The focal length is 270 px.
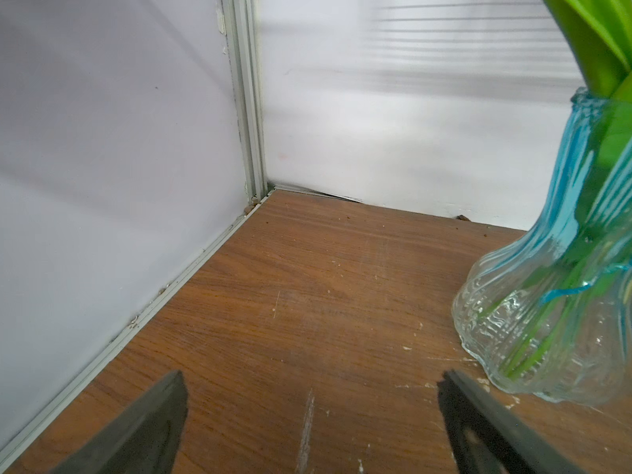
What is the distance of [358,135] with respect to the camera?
42.8 centimetres

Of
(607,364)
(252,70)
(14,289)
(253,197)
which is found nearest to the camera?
(607,364)

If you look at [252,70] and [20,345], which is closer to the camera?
[20,345]

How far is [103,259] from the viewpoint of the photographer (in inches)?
10.44

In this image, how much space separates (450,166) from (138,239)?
43.7 centimetres

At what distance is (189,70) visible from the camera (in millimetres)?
332

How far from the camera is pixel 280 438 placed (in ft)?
0.623

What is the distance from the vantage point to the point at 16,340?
0.683 ft

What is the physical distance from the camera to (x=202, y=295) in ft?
0.951

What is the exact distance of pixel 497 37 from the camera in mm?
329

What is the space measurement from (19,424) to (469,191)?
568mm

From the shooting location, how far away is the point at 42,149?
20.8 centimetres

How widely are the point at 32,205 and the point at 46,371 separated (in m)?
0.139

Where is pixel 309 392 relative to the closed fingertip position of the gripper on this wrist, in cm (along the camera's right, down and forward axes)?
(-0.3, 6.7, 11.9)

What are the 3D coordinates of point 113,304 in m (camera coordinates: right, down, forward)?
(-0.220, 0.069, 0.282)

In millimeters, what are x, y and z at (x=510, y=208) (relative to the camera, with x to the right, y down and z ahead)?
(295, -41, 411)

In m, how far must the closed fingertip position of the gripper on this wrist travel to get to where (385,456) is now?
0.135

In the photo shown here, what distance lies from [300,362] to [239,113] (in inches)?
14.71

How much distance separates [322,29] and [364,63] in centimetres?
7.5

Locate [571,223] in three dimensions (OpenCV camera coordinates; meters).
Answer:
(0.152, -0.008, 0.162)

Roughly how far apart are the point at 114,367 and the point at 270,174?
0.368m

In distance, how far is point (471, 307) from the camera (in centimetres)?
23.3

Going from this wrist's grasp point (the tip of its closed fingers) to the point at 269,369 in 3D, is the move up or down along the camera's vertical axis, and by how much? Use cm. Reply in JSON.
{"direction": "down", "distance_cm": 5.7}

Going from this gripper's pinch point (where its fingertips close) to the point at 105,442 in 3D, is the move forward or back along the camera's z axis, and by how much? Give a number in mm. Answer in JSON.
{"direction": "back", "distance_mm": 35}

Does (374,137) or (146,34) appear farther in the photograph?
(374,137)

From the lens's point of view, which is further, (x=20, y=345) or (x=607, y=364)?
(x=20, y=345)

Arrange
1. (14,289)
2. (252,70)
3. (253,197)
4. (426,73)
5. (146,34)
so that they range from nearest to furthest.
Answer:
1. (14,289)
2. (146,34)
3. (426,73)
4. (252,70)
5. (253,197)
